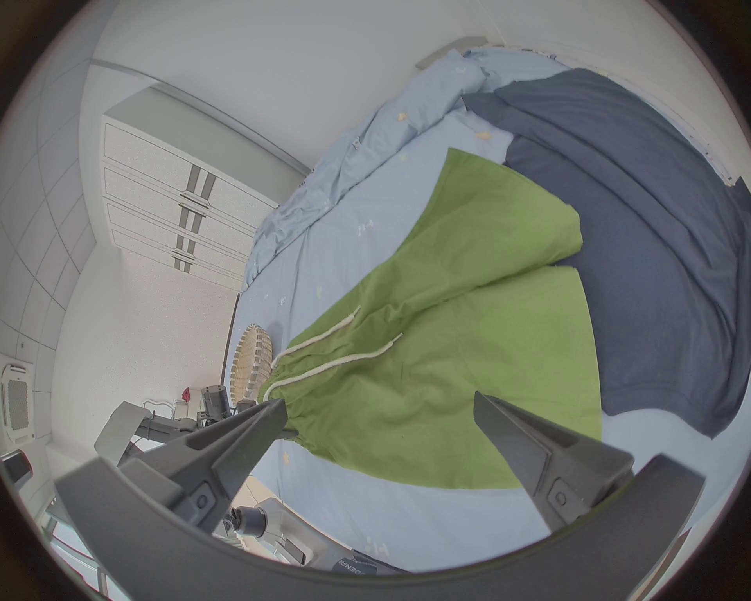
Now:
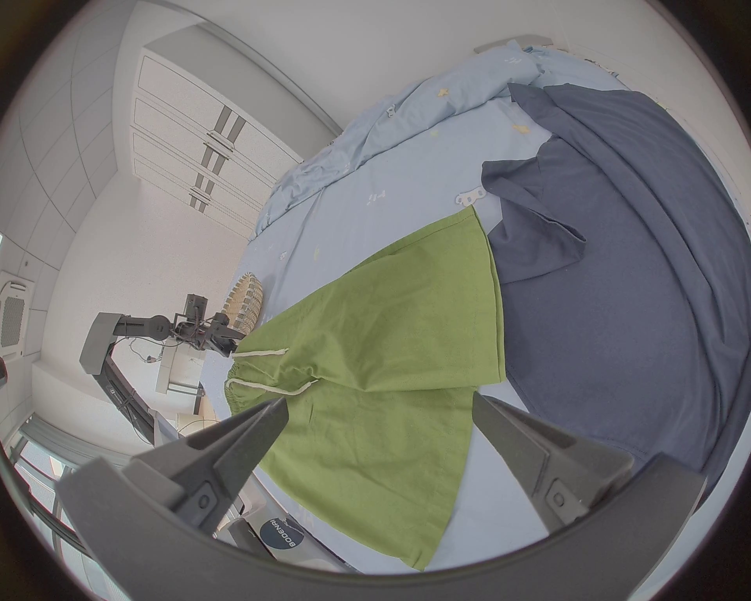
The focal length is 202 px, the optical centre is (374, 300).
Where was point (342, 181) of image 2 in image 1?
[325, 218]
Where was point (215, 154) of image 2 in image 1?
[191, 213]
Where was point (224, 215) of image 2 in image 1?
[210, 272]
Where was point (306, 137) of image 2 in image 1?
[276, 182]
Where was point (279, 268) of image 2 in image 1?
[282, 314]
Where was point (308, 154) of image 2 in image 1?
[283, 198]
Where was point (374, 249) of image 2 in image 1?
hidden
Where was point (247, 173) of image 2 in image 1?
[226, 227]
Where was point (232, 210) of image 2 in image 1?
[218, 266]
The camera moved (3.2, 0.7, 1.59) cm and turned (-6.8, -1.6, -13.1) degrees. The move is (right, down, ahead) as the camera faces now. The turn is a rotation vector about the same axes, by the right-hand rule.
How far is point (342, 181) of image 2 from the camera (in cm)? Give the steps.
Match in image 1: (325, 218)
Lens distortion: too large to triangulate
Depth by eye ≈ 60.1 cm
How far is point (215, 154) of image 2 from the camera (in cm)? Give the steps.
Match in image 1: (191, 213)
Lens distortion: too large to triangulate
Depth by eye ≈ 104.7 cm
